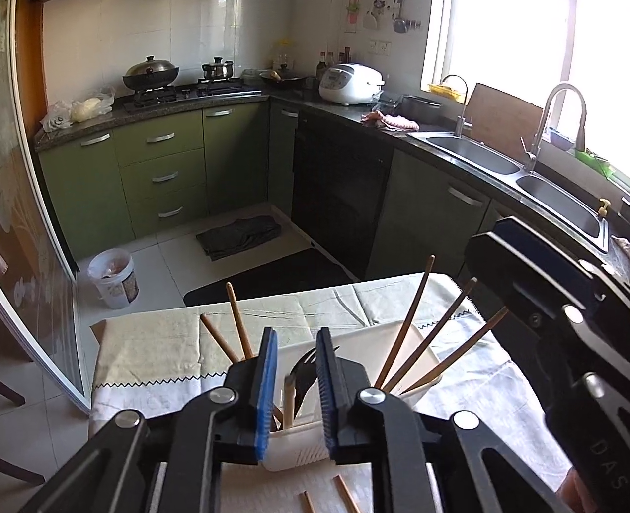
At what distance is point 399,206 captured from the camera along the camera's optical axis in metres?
1.122

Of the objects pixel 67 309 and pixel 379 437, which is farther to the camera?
pixel 67 309

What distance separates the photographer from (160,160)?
4.554 feet

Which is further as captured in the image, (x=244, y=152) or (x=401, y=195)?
(x=244, y=152)

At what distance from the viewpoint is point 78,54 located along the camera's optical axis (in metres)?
1.099

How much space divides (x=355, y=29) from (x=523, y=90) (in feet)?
3.520

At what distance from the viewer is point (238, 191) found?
182.1 cm

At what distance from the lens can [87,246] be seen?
4.483ft

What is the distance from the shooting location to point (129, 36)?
124.3 cm

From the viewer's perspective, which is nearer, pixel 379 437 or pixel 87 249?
pixel 379 437

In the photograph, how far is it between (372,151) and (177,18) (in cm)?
156.0

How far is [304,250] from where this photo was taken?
5.654 ft

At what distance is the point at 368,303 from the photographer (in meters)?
0.478

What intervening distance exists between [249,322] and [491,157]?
3.823 ft

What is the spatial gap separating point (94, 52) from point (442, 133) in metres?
1.990

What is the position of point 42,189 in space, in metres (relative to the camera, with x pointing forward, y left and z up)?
(1.024, 1.318, 0.342)

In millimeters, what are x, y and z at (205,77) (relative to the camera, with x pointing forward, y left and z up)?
(1523, 633, 1075)

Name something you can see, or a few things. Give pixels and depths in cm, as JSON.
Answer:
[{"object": "double sink", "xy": [497, 160], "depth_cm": 104.6}, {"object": "white bucket", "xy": [114, 277], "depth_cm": 116.5}, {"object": "cloth-covered table", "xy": [149, 350], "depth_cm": 36.1}]
